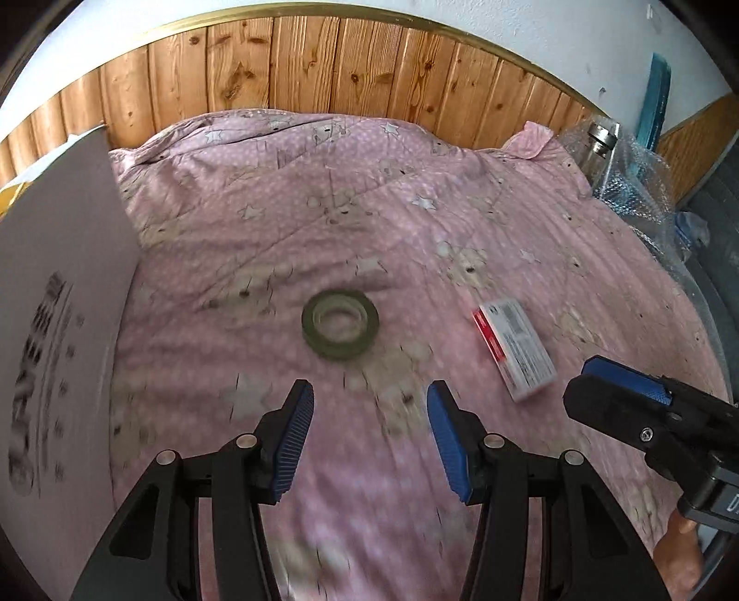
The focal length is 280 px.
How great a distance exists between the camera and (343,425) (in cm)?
14.1

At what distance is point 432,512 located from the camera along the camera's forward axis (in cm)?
11.7

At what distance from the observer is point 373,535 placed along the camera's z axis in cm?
10.7

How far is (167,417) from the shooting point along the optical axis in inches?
4.78

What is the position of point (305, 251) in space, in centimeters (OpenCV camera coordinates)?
(-5.1, -4.9, 21.6)

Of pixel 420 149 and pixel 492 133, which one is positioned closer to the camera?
pixel 420 149

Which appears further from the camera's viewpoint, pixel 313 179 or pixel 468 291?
pixel 313 179

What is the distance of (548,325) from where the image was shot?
20.8 cm

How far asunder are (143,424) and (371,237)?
21.9 centimetres

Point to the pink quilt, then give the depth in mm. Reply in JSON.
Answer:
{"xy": [379, 222], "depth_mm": 253}

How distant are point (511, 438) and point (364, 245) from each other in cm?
18.0

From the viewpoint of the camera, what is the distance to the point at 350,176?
30.1cm

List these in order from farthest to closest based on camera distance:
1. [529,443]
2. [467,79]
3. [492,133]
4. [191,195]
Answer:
[492,133] → [467,79] → [191,195] → [529,443]

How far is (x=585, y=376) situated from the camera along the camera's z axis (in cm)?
8.4

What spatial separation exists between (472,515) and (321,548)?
0.080 meters

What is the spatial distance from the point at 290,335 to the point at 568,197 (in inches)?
21.21

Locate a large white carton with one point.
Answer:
(60,287)

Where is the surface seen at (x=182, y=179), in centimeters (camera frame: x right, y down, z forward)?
(-22.9, -16.4, 26.3)

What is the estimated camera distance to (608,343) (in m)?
0.207
